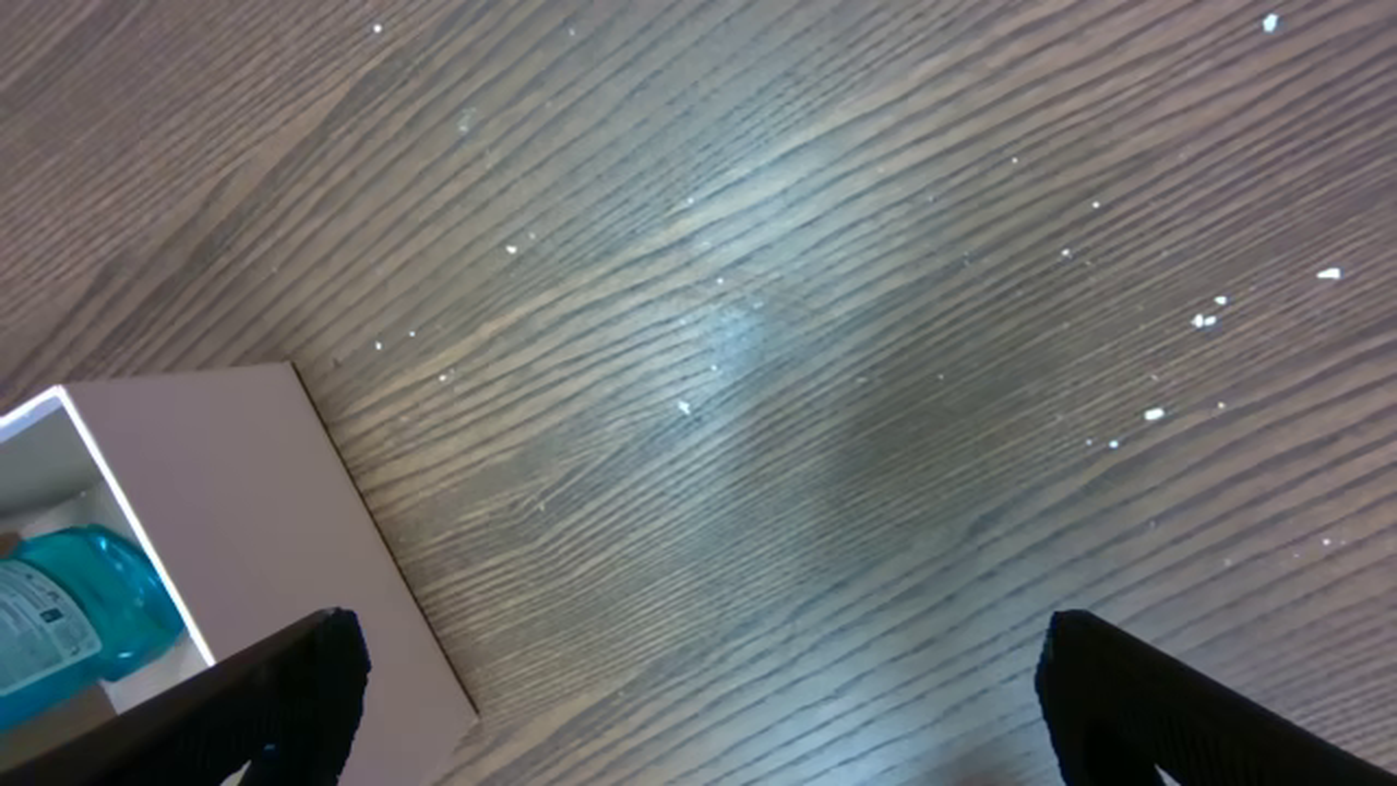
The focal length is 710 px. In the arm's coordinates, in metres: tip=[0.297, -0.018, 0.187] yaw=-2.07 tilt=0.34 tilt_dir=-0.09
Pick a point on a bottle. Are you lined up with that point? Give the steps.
Bottle: pixel (90, 614)
Going straight down, the gripper lands at: (763, 420)
Gap right in the image ≈ -0.293 m
Gap up in the image ≈ -0.089 m
Image right, in the arm's axes = (cos(yaw), sin(yaw)) = (cos(-2.07), sin(-2.07)) = (-0.479, -0.878)
Image up, in the arm's axes = (-sin(yaw), cos(yaw)) = (0.878, -0.479)
Move = gap right × image right + gap up × image up = -0.293 × (-0.479, -0.878) + (-0.089) × (0.878, -0.479) = (0.062, 0.300) m
Goal = tip + move = (0.297, -0.018) + (0.062, 0.300) = (0.359, 0.282) m
Distance to move = √(0.062² + 0.300²) = 0.306 m
Lined up (within 0.02 m)? 0.306 ≥ 0.02, so no
